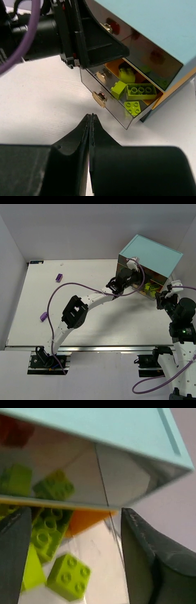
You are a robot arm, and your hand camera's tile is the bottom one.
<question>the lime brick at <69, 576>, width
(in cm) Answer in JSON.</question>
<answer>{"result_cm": 3.6}</answer>
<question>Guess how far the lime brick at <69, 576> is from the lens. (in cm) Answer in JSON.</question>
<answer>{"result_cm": 24.4}</answer>
